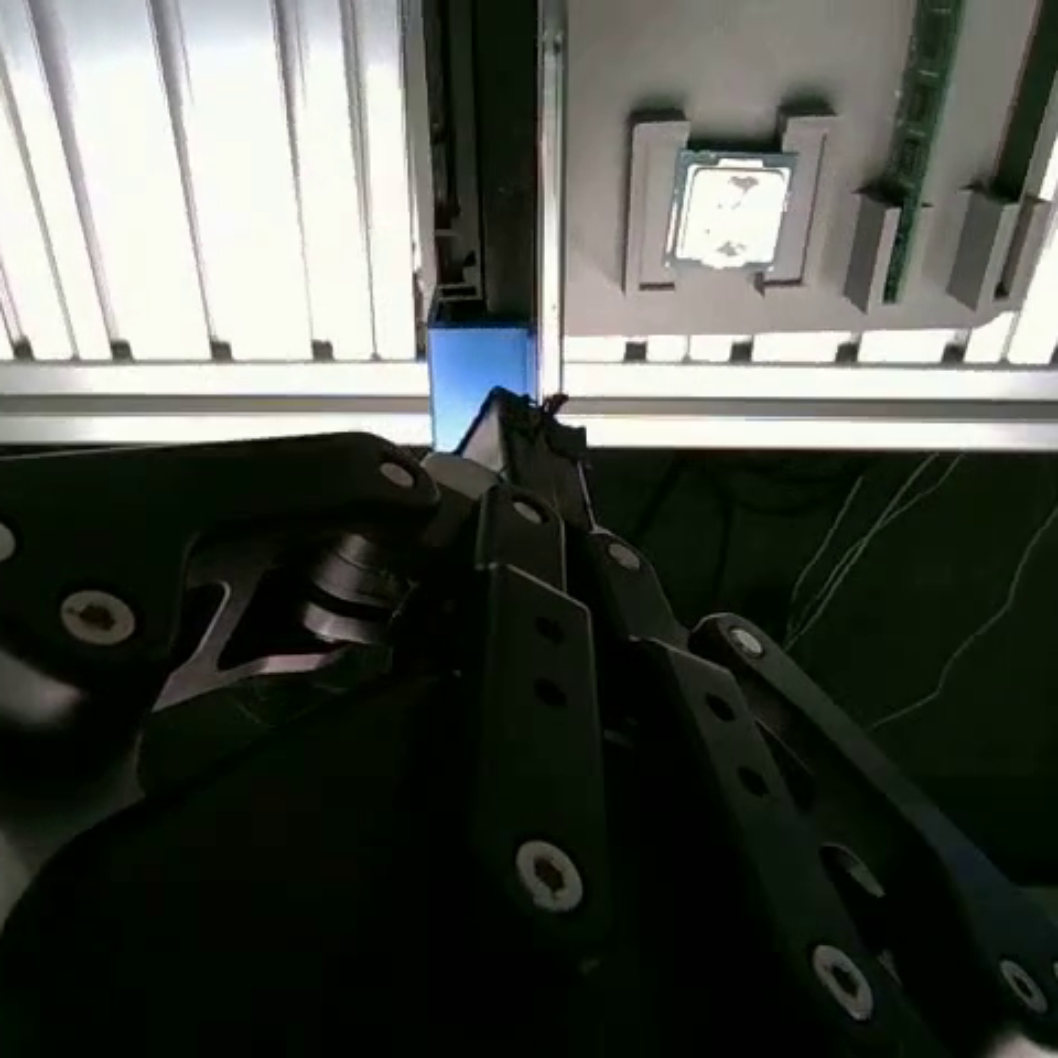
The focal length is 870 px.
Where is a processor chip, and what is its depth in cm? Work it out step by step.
Location: (730, 197)
Edge pixels: (722, 267), (737, 156)
Size in pixels = √((737 − 722)² + (267 − 156)²) = 112 px
Real size ≈ 3.5 cm
Depth = focal length × real size ÷ size in pixels = 870 × 3.5 ÷ 112 = 27.2 cm
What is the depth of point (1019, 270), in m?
0.28
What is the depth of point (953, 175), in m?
0.28
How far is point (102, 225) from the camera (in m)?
0.31
